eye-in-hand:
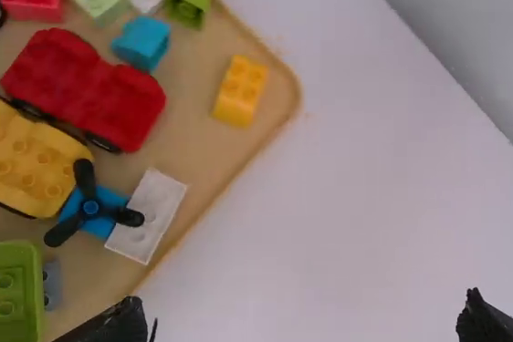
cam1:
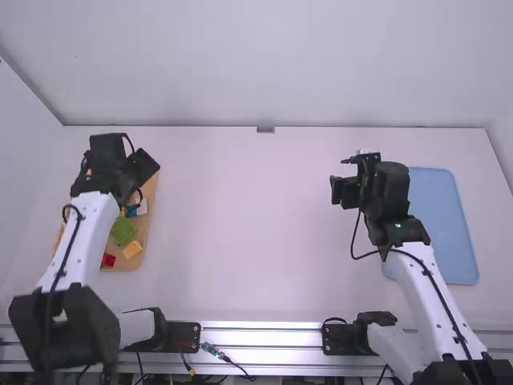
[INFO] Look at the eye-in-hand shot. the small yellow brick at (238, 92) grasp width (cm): 3.3
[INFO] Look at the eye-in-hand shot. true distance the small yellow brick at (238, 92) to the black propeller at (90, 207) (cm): 13.9
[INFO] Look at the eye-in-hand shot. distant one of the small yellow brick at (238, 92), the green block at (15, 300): small yellow brick
